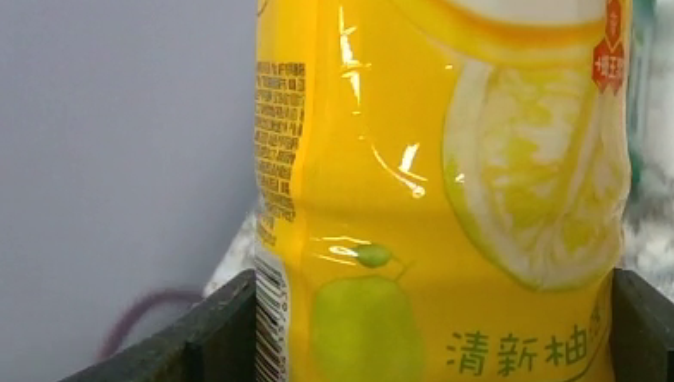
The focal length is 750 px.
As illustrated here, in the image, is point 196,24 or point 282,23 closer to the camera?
point 282,23

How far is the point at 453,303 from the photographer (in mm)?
101

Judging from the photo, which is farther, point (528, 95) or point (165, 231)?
point (165, 231)

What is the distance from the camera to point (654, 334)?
0.327ft

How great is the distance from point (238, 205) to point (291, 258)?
2.449ft

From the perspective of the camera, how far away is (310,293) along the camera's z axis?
107 mm

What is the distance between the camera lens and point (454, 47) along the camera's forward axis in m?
0.10

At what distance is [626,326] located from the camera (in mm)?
114

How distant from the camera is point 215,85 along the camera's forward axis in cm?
78.4

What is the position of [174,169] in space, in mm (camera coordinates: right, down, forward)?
(-158, -22, 793)

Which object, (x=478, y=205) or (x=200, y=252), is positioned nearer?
(x=478, y=205)

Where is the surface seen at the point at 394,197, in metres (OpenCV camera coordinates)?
(0.008, 0.001, 0.101)

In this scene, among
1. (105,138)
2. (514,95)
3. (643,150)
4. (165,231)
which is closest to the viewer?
(514,95)

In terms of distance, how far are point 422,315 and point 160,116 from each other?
691 mm

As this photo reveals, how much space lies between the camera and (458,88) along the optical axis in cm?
9.9

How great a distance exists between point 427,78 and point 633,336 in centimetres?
5.2

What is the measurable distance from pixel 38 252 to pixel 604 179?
71.4 cm

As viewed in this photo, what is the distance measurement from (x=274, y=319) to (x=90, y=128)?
0.66 m

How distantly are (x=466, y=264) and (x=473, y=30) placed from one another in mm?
32

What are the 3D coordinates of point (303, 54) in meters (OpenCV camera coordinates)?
(-0.004, -0.019, 0.107)

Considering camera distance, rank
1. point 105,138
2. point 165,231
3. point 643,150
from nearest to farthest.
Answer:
1. point 643,150
2. point 105,138
3. point 165,231

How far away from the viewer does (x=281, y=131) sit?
11.1cm

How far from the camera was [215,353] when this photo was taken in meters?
0.11
